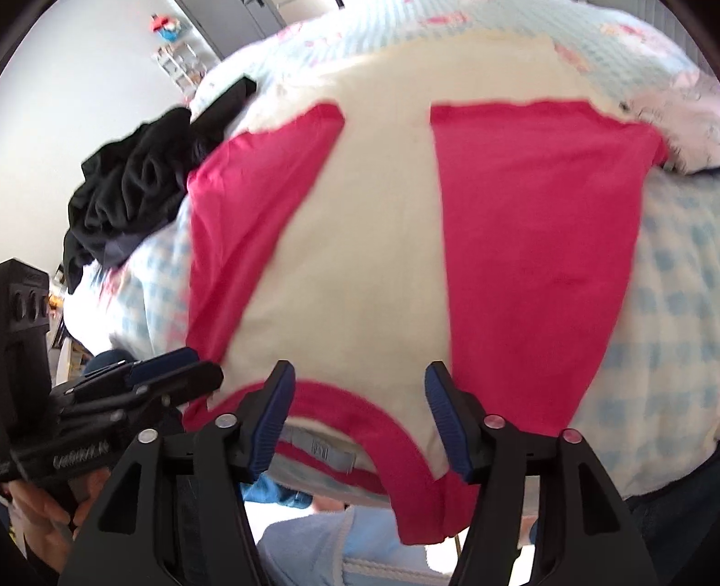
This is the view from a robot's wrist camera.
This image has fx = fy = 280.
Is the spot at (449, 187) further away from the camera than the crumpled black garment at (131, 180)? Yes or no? No
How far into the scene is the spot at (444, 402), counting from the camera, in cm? Looking through the camera, the spot at (444, 402) is about 9.0cm away.
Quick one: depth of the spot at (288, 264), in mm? Relative to the camera, the spot at (288, 264) sits at a depth of 198mm.
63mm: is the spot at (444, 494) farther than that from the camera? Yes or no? Yes
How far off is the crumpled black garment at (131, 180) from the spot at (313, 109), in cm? The real-world distance between the spot at (313, 109) and the crumpled black garment at (131, 180) is approximately 30.6cm.
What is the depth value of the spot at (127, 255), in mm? The spot at (127, 255) is at a depth of 306mm.
